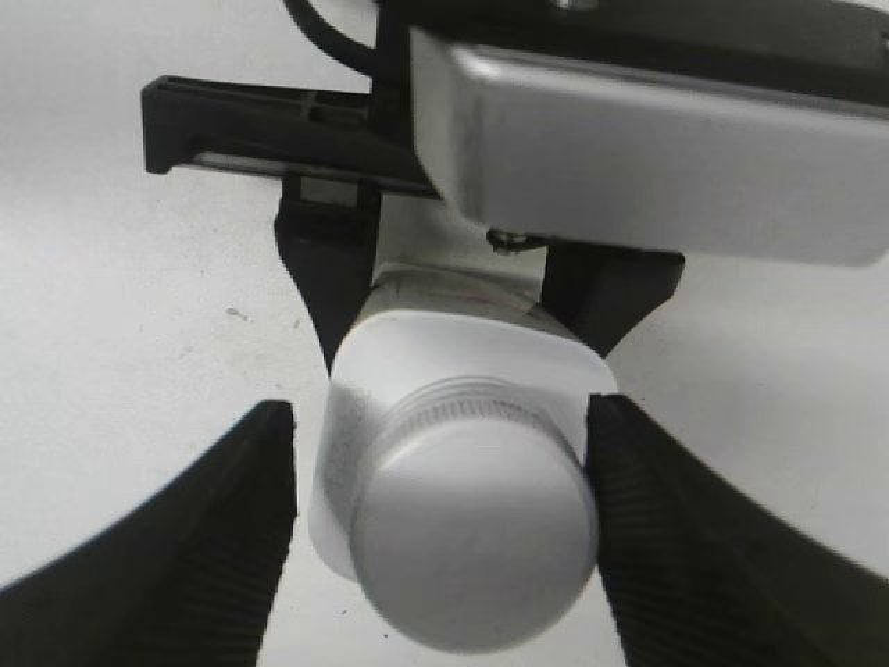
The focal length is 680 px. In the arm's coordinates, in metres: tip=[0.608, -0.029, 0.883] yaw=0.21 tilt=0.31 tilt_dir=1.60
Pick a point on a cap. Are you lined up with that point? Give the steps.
Cap: at (472, 534)
Where the gripper would land: (441, 450)
Error right in the picture ≈ 0.002 m
Error up in the picture ≈ -0.005 m
Picture right, in the arm's axes = (cos(yaw), sin(yaw)) = (cos(0.21), sin(0.21)) = (0.978, 0.208)
Picture up, in the arm's axes = (-sin(yaw), cos(yaw)) = (-0.208, 0.978)
Move = error right × picture right + error up × picture up = 0.002 × (0.978, 0.208) + (-0.005) × (-0.208, 0.978) = (0.003, -0.004) m
New position = tip + move = (0.608, -0.029) + (0.003, -0.004) = (0.611, -0.033) m
Distance to move = √(0.003² + (-0.004)²) = 0.005 m
Lined up (within 0.02 m)? 0.005 < 0.02, so yes
